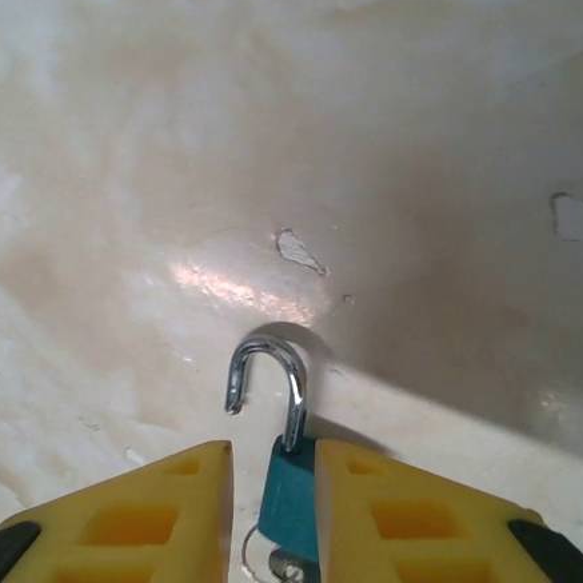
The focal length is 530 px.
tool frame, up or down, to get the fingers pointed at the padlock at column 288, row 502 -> down
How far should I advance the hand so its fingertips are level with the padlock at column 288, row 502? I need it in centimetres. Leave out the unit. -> 1.2
